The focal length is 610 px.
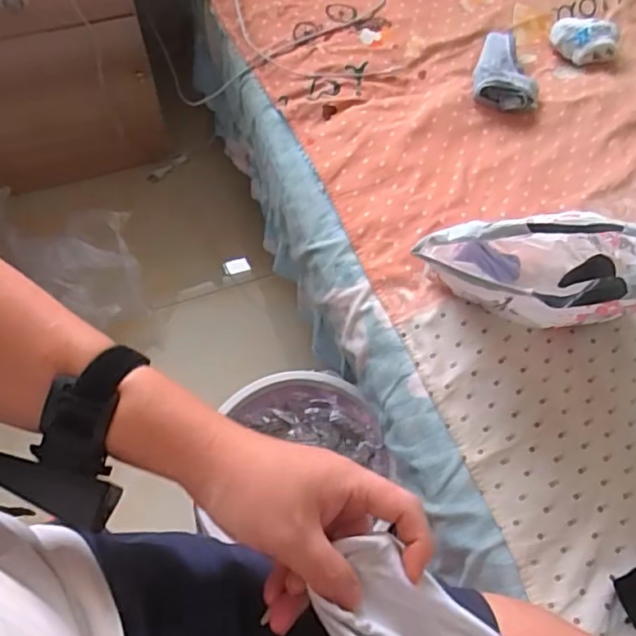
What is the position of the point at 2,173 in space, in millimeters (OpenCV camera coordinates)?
(-600, -277, 1204)

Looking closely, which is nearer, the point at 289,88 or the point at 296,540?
the point at 296,540

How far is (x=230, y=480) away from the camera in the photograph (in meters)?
0.336

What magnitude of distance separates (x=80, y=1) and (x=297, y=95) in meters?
0.418

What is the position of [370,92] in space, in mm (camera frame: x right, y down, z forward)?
(74, -316, 844)

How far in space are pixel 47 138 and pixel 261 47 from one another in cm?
50.9

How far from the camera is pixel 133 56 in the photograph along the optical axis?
107.7 cm

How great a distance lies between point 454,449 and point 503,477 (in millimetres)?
54

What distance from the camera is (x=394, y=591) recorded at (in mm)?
347

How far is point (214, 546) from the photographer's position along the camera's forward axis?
44.0 centimetres

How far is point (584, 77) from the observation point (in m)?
0.842

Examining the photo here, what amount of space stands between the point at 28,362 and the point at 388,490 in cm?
21.2

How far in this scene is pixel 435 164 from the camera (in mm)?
769

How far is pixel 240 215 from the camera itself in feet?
4.722

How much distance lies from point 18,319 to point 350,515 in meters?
0.217

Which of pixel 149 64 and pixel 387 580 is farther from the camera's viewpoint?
pixel 149 64

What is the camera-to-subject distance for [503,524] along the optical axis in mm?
564

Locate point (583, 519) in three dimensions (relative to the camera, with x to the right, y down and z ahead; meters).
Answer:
(0.248, 0.187, 0.554)

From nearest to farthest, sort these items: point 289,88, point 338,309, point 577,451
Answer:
point 577,451 → point 338,309 → point 289,88

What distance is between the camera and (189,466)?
13.70 inches

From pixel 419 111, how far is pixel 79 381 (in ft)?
2.056

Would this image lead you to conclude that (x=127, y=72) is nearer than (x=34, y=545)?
No

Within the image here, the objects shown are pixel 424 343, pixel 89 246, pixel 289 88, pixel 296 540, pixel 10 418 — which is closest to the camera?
pixel 296 540
